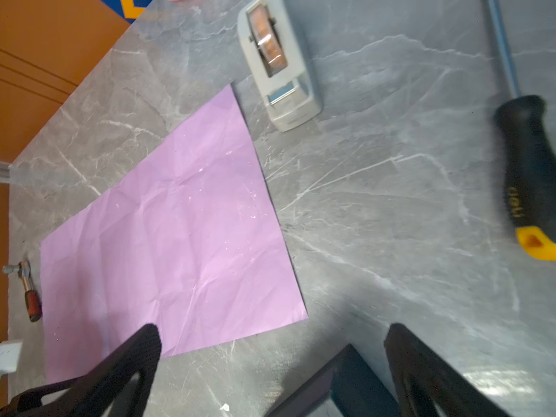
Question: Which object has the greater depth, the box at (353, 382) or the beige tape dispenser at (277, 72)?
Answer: the beige tape dispenser

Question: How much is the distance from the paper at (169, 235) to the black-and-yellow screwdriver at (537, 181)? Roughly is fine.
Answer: 36cm

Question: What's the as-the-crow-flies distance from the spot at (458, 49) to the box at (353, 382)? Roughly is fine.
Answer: 25cm

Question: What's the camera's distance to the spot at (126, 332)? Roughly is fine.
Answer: 35cm

